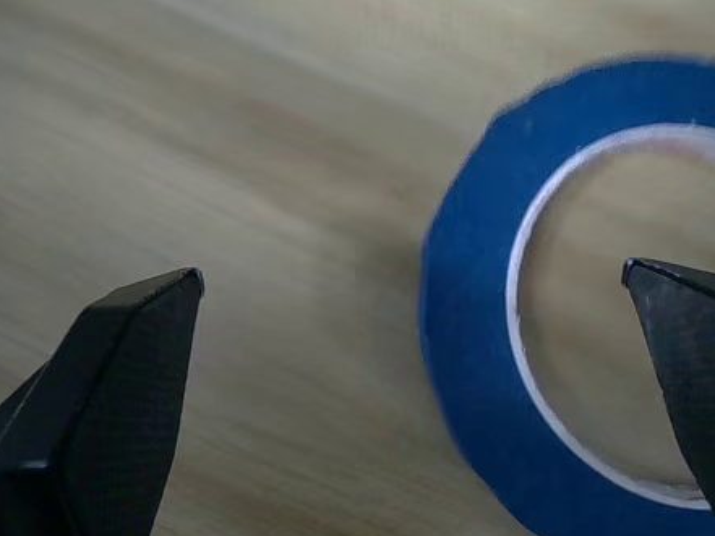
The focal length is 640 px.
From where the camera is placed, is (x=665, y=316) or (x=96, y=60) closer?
(x=665, y=316)

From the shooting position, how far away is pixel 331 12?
145 mm

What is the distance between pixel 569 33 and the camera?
14.7 centimetres

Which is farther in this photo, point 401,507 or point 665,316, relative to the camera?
point 401,507

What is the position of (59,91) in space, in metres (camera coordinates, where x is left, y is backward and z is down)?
(0.067, -0.140, -0.040)

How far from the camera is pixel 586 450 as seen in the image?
133 mm

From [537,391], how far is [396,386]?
2.9 centimetres

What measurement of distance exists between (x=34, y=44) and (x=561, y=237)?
127mm

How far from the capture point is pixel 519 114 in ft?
0.476

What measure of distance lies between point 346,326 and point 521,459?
1.76 inches

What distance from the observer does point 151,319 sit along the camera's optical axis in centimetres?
8.2

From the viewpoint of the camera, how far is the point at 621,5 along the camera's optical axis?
149mm

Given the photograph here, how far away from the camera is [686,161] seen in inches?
5.72

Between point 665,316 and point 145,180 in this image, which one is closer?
point 665,316

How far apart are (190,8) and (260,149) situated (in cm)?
3.8

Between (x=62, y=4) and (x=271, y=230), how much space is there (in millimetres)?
73

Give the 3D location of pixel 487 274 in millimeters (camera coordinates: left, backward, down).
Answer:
(-28, -137, 1)

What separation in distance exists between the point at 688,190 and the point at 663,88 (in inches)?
0.96

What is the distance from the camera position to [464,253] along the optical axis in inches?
5.45

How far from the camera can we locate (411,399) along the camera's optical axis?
0.443ft

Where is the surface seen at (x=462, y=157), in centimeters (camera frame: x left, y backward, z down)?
(-2.4, -14.2, -2.5)
